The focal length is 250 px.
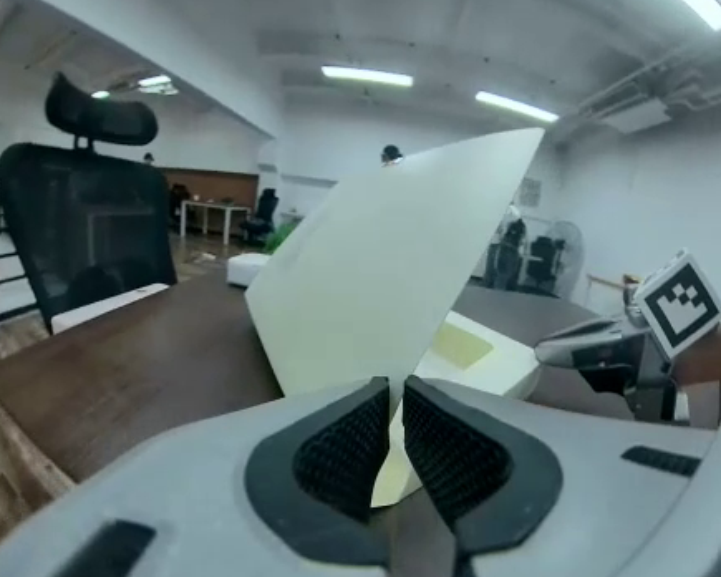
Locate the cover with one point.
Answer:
(387,259)

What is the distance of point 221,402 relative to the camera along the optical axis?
0.222 m

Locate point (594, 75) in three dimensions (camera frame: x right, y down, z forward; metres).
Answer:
(3.006, -2.699, 1.697)

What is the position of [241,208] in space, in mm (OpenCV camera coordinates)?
(-2345, -1500, 4523)

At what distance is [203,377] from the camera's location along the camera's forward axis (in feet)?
0.805

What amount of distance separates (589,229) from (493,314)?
4245 millimetres

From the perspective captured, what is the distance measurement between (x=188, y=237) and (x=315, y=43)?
4.038 m

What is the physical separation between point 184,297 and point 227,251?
3998mm

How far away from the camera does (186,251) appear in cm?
353.0

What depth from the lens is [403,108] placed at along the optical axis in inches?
147.92

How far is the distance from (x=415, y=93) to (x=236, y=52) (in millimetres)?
2858

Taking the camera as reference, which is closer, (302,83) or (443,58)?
(443,58)

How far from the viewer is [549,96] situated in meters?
2.403

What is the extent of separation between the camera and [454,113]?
11.912ft

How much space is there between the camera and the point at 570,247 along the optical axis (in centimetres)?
336.6

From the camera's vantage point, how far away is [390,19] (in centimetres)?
200.1

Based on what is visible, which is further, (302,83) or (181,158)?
(181,158)

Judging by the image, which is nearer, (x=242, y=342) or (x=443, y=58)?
(x=242, y=342)
